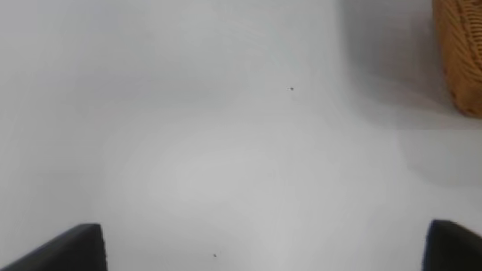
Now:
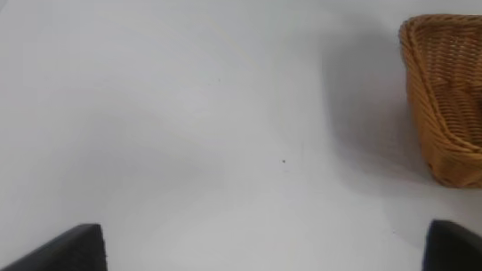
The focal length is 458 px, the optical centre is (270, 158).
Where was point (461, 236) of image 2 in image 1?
on the gripper
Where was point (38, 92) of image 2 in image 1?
[16, 2]
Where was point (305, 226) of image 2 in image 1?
[312, 160]
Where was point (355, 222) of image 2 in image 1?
[366, 156]
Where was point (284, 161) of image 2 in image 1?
[291, 86]
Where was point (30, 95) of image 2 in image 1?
[7, 6]
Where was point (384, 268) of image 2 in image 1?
[395, 207]
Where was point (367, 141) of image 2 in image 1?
[384, 64]
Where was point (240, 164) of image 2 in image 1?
[243, 90]
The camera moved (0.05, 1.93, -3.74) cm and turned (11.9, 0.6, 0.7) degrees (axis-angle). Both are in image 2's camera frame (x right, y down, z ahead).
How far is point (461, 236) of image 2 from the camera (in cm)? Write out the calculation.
Same point in image 1: it moves with the camera, so can't triangulate
Estimated depth ~ 10.7 cm
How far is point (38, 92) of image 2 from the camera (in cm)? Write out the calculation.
Same point in image 1: (16, 2)
Lens distortion: small
With the camera's turn undone = (16, 2) rotated by (-11.9, -0.6, -0.7) degrees = (20, 105)
Shift in x = 20 - 38 = -18 px
Pixels from centre = 20 - 270 = -250 px
Depth = (focal length * move right - pixels from centre * move ahead) / shift = (458 * 0.05 - (-250) * (-3.74)) / (-18) = (22.9 - 935) / (-18) = -912.1 / (-18) = 50.7 cm
